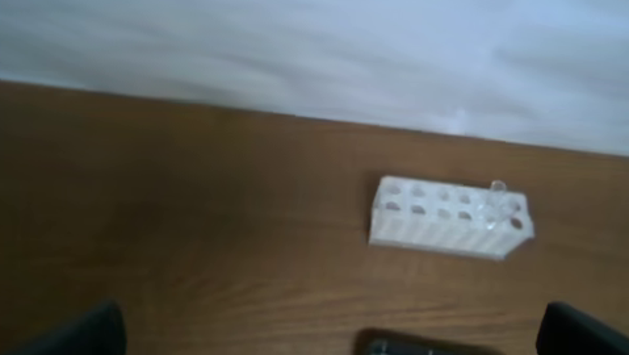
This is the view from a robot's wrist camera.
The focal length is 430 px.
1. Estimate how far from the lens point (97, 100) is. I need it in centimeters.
64.4cm
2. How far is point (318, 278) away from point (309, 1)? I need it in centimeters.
32.7cm
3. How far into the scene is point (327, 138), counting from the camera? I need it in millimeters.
632mm
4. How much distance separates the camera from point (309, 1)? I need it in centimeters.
46.9cm
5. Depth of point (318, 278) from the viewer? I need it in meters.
0.533m
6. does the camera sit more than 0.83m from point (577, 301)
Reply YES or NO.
NO
